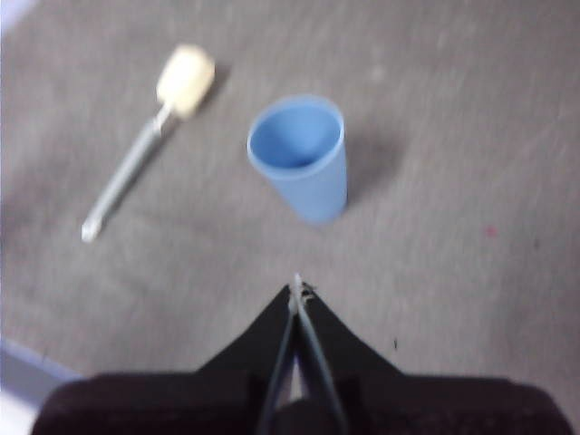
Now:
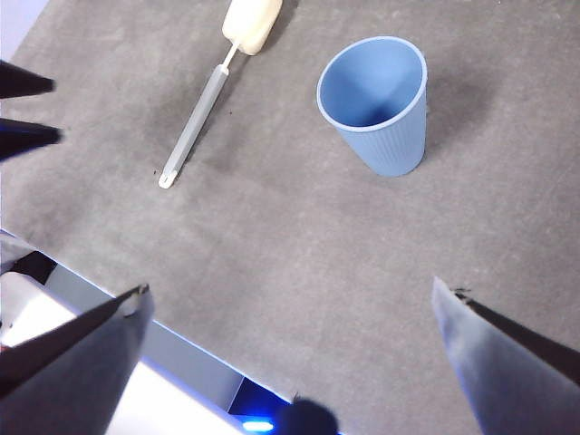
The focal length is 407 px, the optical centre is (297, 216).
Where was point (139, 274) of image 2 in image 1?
[53, 326]
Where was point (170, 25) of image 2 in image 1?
[104, 85]
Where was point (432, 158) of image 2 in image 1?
[354, 205]
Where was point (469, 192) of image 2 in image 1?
[387, 234]
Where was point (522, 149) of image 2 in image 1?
[429, 196]
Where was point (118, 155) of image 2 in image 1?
[37, 206]
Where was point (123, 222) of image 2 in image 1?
[37, 275]
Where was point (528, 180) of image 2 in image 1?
[436, 223]
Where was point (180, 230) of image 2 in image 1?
[102, 280]
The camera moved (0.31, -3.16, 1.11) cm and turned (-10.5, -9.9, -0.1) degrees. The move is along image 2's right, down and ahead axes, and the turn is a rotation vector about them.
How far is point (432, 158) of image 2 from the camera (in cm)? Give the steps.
Same point in image 1: (354, 205)
Lens distortion: small
Without the rotation = (354, 205) rotated by (10.5, 9.9, 0.1) degrees = (431, 127)
Shift in y = 127 − 158 = -31 px
Pixels from centre = 127 − 216 = -89 px
Depth = (focal length × move down − pixels from centre × move ahead) / shift = (407 × (-3.16) − (-89) × 1.11) / (-31) = (-1286.12 − (-98.79)) / (-31) = -1187.33 / (-31) = 38.3 cm
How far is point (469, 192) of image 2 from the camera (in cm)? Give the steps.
Same point in image 1: (387, 234)
Lens distortion: small
Without the rotation = (387, 234) rotated by (10.5, 9.9, 0.1) degrees = (466, 158)
Shift in y = 158 − 192 = -34 px
Pixels from centre = 158 − 216 = -58 px
Depth = (focal length × move down − pixels from centre × move ahead) / shift = (407 × (-3.16) − (-58) × 1.11) / (-34) = (-1286.12 − (-64.38)) / (-34) = -1221.74 / (-34) = 35.9 cm
